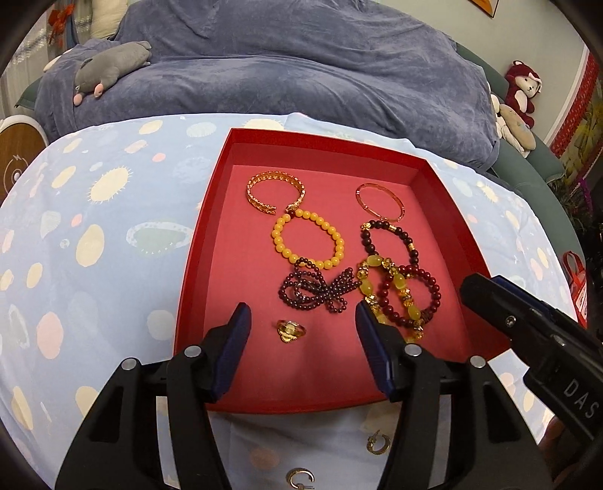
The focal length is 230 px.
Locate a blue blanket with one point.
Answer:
(283, 75)

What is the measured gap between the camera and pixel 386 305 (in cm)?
17.6

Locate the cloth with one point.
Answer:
[94, 245]

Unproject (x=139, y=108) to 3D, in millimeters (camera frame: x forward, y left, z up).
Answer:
(558, 570, 477)

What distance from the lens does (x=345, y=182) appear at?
262mm

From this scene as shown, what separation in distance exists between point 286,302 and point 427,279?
133 mm

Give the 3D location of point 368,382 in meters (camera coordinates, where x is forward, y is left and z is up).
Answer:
(0.142, -0.048, -0.100)

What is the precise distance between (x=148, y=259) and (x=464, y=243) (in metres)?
0.296

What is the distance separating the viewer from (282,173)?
239mm

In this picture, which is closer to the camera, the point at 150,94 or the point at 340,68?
the point at 150,94

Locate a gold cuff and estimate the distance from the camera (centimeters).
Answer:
(275, 192), 23.2 centimeters

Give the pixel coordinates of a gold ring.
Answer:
(289,330)

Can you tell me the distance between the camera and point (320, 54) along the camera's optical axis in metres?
0.803

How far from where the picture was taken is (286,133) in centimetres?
22.3

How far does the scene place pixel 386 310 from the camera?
0.565ft

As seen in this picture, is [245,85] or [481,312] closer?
[481,312]

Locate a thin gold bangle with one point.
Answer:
(381,202)

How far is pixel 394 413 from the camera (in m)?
0.128

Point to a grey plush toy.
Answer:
(109, 68)

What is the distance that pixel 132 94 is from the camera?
52.9 centimetres

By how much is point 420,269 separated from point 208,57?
119.7cm

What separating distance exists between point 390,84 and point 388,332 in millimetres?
1138

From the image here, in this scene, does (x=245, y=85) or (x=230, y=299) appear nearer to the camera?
(x=230, y=299)
